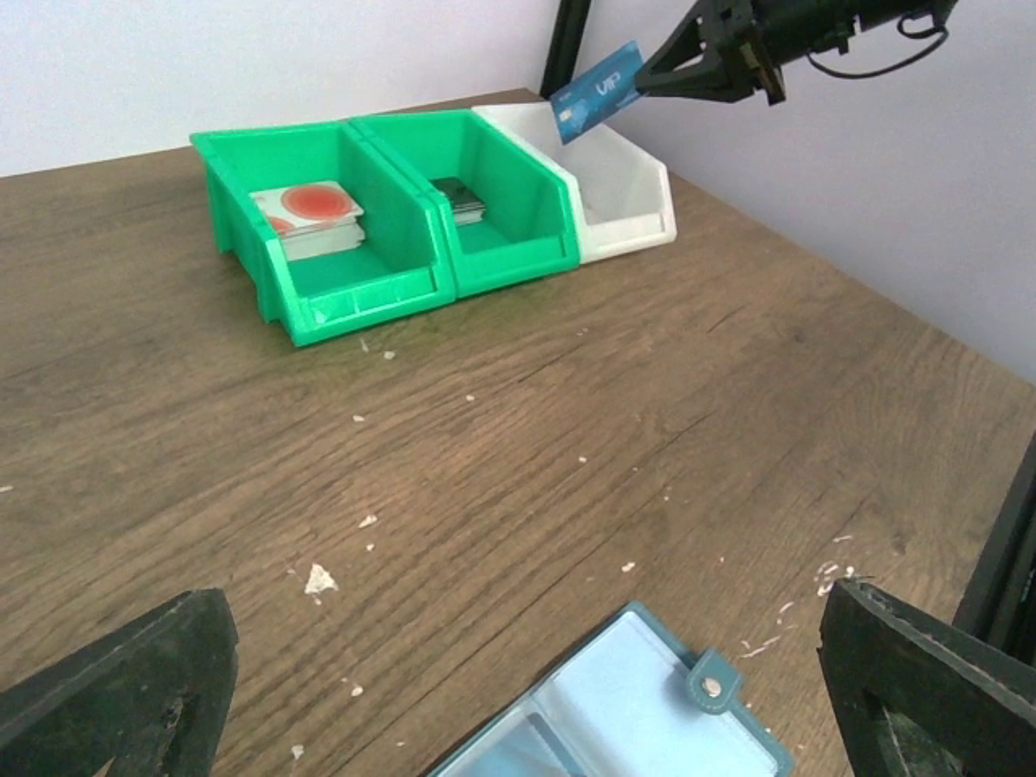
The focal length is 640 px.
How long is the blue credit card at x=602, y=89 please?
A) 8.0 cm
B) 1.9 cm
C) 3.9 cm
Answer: A) 8.0 cm
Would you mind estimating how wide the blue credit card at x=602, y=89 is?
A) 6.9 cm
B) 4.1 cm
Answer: B) 4.1 cm
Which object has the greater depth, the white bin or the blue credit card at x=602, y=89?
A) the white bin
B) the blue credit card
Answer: A) the white bin
